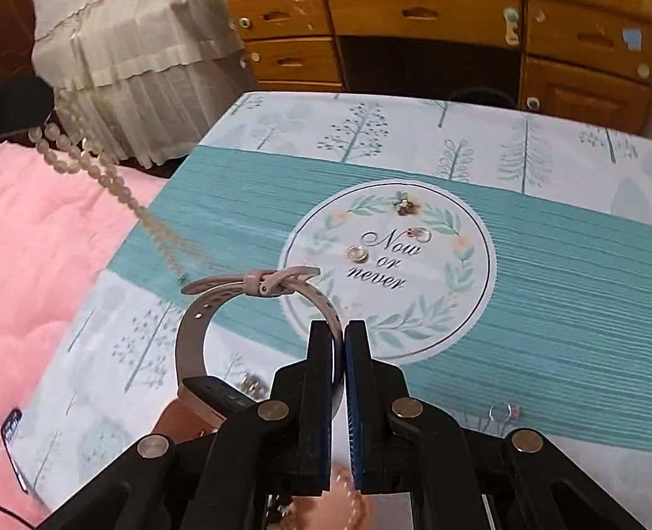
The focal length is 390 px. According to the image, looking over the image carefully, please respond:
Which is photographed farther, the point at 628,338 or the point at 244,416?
the point at 628,338

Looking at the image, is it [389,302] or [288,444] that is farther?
[389,302]

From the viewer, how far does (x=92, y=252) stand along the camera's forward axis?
673mm

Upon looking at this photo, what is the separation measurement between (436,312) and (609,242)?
19.6 cm

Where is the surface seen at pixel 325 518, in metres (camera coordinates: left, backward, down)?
(0.001, -0.243, 0.189)

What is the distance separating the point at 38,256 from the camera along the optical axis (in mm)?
721

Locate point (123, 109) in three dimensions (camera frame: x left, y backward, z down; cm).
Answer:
(89.0, -142.1, -66.2)

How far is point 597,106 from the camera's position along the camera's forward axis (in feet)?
2.318

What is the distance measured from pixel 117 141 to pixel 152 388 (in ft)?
5.796

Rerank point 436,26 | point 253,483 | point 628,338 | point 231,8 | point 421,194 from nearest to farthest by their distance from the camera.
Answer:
point 253,483 → point 628,338 → point 421,194 → point 436,26 → point 231,8

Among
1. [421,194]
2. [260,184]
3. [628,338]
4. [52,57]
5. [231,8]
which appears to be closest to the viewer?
[628,338]

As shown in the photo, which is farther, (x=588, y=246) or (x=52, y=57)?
(x=52, y=57)

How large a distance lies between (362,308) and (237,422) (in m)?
0.268

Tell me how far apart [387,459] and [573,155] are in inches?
17.67

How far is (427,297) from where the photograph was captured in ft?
1.082

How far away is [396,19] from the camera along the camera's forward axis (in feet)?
2.635

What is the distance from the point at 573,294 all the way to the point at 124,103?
170.4 centimetres

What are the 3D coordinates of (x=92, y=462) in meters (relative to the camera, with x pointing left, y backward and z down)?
(0.236, -0.302, 0.205)

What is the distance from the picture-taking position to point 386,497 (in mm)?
246

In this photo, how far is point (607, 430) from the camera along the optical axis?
0.222 meters

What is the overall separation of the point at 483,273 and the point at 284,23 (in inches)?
38.15

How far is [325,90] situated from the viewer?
3.611 ft

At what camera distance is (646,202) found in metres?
0.317
